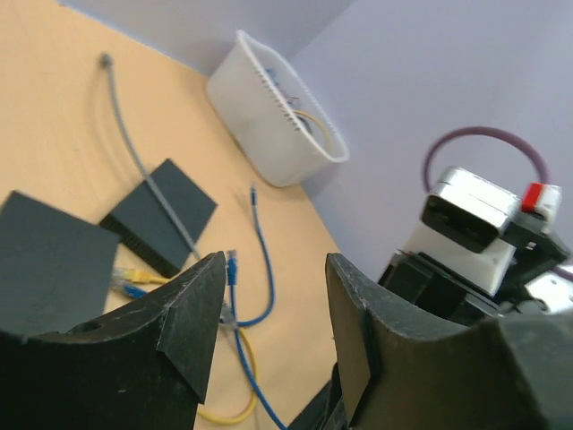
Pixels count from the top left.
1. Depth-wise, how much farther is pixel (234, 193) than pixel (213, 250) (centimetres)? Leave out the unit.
13.1
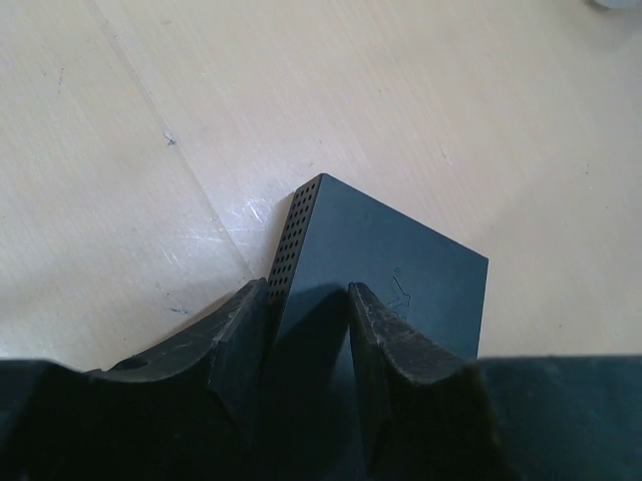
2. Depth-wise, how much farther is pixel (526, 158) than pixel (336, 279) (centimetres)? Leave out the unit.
12.5
